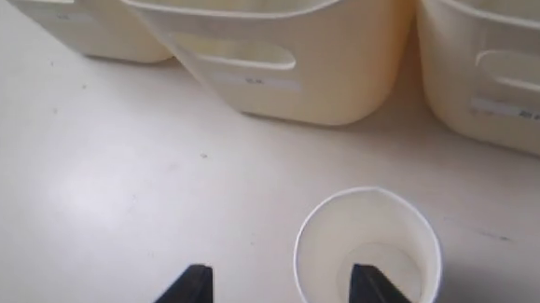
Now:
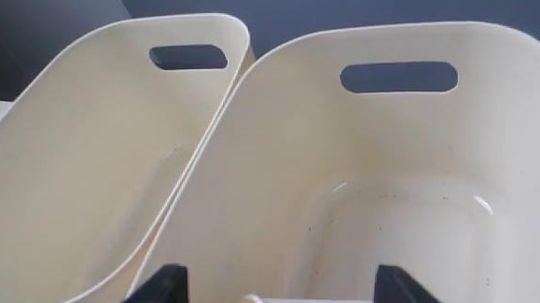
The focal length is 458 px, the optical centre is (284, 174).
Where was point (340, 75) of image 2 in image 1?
out of view
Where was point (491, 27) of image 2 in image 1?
out of view
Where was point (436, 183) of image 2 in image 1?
out of view
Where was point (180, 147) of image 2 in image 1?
out of view
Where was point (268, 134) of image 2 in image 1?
out of view
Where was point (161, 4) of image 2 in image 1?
out of view
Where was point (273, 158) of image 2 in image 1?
out of view
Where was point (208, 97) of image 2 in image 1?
out of view
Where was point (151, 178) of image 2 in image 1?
out of view
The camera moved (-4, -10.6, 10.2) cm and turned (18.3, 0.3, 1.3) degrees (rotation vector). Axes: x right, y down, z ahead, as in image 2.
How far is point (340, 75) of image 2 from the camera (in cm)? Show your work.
In image 1: out of view, so can't triangulate
Depth ≈ 31.9 cm
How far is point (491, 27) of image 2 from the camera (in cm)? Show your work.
In image 1: out of view, so can't triangulate
Depth ≈ 25.6 cm
